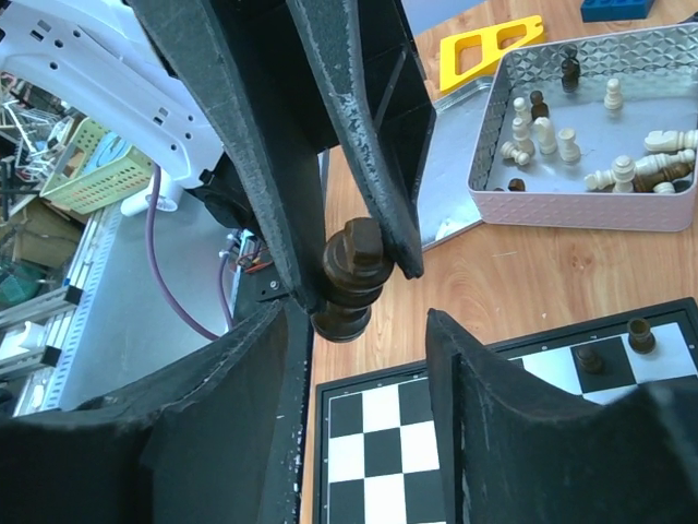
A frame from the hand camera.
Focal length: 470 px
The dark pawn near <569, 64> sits 41 cm from the gripper's fingertips.
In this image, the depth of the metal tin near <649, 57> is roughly 42 cm.
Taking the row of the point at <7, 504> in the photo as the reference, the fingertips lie above it.
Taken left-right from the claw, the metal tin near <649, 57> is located 26 cm right.
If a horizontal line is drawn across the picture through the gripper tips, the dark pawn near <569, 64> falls above it.
